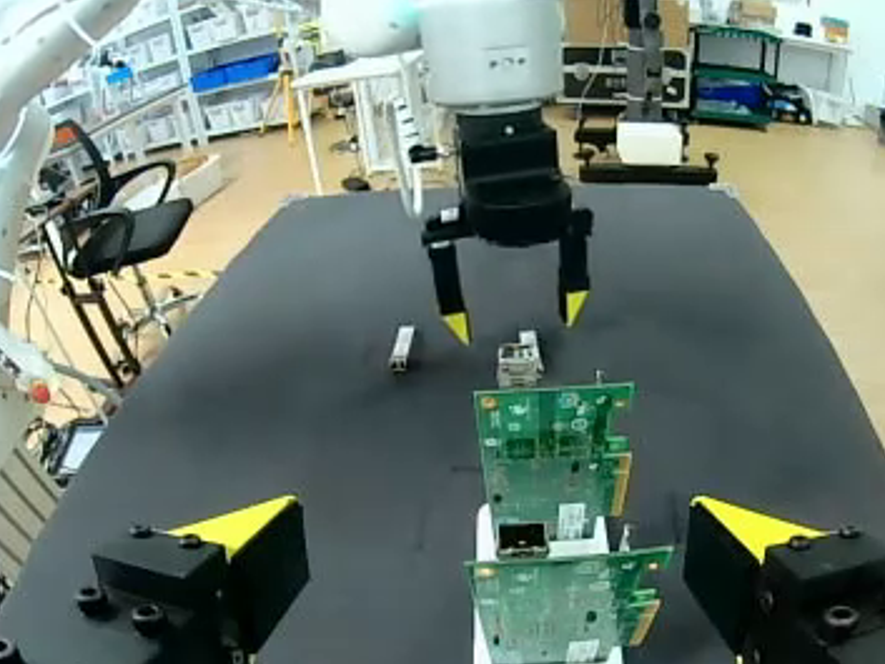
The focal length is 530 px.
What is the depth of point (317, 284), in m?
0.564
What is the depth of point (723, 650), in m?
0.236
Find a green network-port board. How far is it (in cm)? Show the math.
Pixel: (557, 469)
Edges: (481, 468), (631, 458)
Size in pixels = √((631 − 481)² + (468 − 458)²) = 150 px
Physical size ≈ 6.9 cm
Depth = focal length × physical size / size in pixels = 530 × 6.9 / 150 = 24.4 cm
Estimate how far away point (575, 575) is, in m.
0.156
